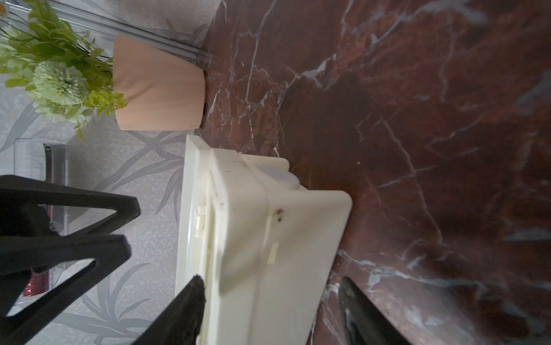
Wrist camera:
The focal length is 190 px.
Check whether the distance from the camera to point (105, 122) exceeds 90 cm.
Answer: No.
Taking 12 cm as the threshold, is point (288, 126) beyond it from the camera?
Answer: Yes.
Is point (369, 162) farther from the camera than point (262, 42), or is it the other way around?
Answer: point (262, 42)
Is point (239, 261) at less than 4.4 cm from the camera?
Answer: No.
